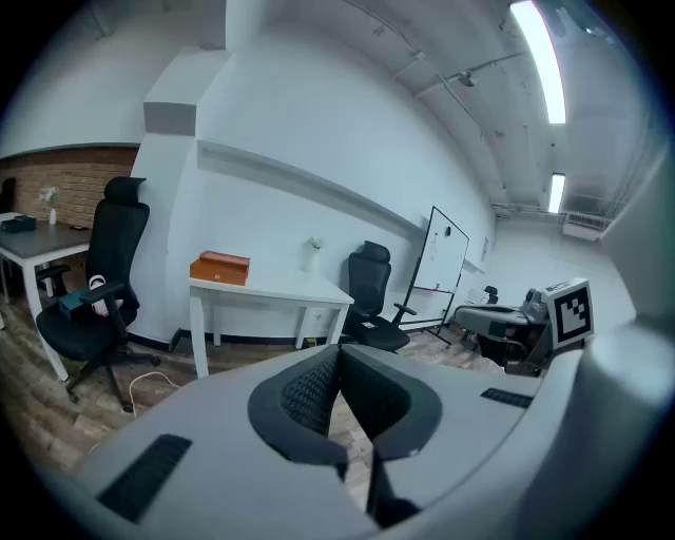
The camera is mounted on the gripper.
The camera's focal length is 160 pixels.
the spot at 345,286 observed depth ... 1.9 metres
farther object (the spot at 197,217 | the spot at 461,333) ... the spot at 461,333
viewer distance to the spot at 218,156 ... 1.0 metres
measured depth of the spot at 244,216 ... 1.2 metres
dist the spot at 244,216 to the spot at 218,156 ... 0.6 metres
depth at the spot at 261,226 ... 1.3 metres
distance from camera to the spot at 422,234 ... 2.3 metres
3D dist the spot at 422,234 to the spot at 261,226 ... 2.2 metres
